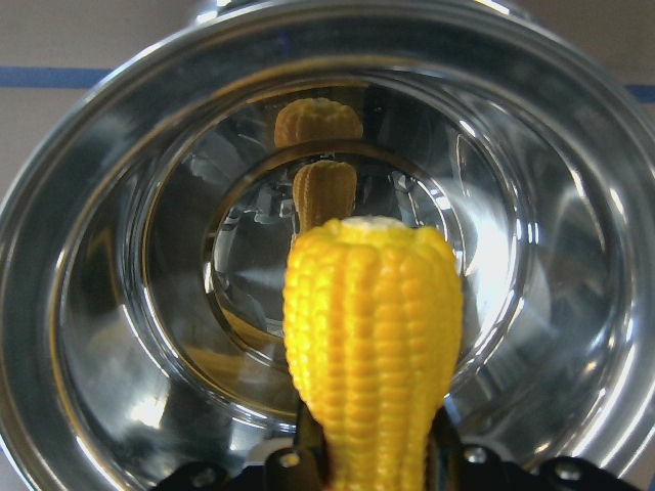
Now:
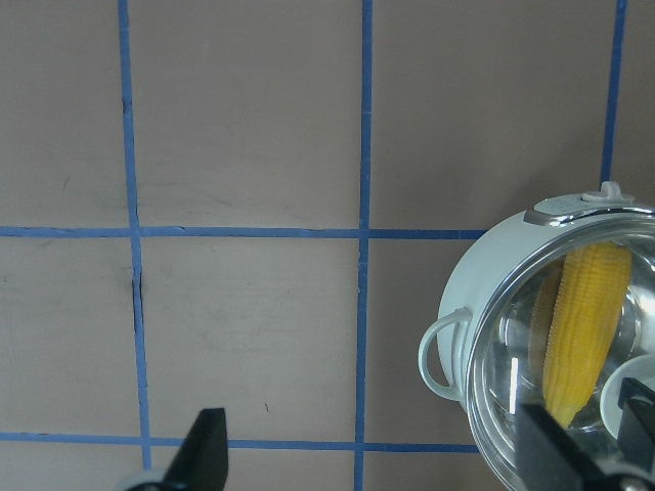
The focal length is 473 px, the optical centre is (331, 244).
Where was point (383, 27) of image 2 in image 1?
out of view
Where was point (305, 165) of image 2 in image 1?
out of view
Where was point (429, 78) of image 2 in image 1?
out of view
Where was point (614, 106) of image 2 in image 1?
out of view
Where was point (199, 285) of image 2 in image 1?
out of view
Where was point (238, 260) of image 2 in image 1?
out of view
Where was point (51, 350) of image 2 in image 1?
out of view
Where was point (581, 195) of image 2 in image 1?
out of view
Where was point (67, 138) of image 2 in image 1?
out of view
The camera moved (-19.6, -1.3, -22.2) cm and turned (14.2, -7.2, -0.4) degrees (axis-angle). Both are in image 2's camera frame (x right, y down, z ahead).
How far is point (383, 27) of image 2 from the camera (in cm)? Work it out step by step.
Same point in image 1: out of view, so can't triangulate
Depth by eye ≈ 46.1 cm
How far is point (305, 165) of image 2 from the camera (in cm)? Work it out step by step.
Same point in image 1: out of view, so can't triangulate
Depth by eye ≈ 48.3 cm
